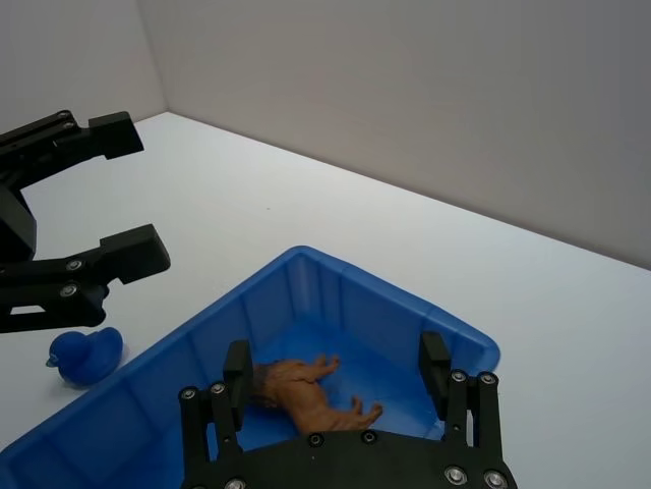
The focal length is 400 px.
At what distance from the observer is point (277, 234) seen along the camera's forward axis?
0.474 metres

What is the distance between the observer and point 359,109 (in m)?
0.514

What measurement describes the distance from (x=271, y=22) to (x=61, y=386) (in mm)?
481

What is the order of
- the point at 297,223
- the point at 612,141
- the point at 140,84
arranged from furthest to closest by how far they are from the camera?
1. the point at 140,84
2. the point at 297,223
3. the point at 612,141

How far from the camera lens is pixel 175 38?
679 millimetres

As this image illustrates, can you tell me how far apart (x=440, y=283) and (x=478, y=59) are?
8.81 inches

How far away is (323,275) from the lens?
1.063ft

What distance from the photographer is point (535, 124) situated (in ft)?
1.278

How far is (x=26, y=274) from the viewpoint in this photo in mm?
134

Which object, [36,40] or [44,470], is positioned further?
[36,40]

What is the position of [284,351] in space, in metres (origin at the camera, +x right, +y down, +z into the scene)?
(-0.032, 0.089, 0.333)

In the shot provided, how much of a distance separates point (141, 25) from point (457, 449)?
834 mm

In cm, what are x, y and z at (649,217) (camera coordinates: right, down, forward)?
(30.1, -2.5, 36.7)

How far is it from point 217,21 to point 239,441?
574mm

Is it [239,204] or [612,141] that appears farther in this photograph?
[239,204]

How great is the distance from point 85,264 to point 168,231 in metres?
0.373

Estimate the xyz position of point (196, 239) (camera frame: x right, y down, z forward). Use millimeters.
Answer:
(-151, -6, 478)

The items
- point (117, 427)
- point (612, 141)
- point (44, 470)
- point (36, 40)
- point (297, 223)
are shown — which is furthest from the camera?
point (36, 40)

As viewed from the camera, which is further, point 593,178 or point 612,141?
point 593,178

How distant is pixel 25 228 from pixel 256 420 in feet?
0.651

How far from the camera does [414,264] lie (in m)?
0.416

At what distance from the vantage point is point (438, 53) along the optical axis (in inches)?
16.27

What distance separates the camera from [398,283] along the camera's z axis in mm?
400
